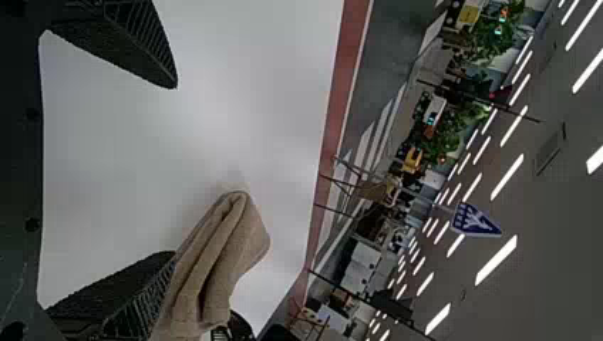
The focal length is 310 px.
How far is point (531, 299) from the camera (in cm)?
366.4
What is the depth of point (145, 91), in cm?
23.8
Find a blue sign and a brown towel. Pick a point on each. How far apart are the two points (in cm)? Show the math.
Blue sign: pixel (471, 223), depth ≈ 316.3 cm
Brown towel: pixel (225, 246), depth ≈ 40.5 cm
Offset in the image plane ≈ 191.1 cm
Depth offset = 316.3 - 40.5 = 275.8 cm
Total distance = sqrt(offset in the image plane^2 + depth offset^2) = sqrt(191.1^2 + 275.8^2) = 335.5 cm
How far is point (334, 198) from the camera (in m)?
4.62
